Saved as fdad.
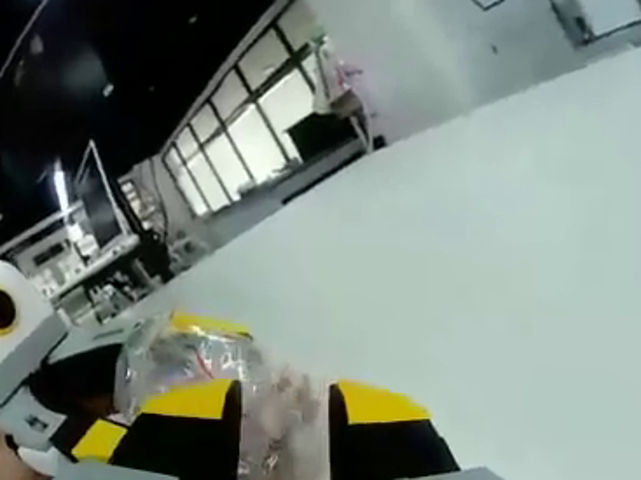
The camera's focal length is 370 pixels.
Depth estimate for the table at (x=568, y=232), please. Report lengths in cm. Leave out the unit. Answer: 19.8
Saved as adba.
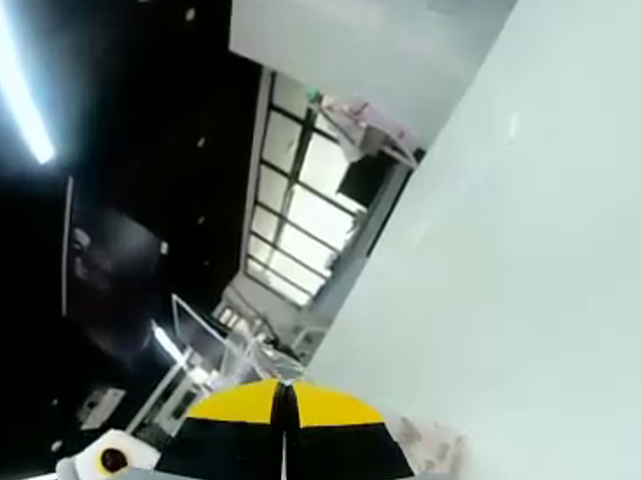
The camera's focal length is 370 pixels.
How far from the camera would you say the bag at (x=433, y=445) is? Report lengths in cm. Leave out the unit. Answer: 17.8
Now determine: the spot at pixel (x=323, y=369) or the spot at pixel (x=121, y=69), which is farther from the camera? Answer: spot at pixel (x=121, y=69)
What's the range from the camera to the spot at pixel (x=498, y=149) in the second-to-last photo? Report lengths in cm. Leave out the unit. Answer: 47.0
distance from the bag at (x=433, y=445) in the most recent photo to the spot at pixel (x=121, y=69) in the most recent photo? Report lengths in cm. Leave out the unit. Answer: 271.4
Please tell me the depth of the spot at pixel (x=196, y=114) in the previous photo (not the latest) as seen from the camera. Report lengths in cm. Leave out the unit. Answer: 499.4
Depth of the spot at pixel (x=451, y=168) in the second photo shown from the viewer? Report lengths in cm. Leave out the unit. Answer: 64.3
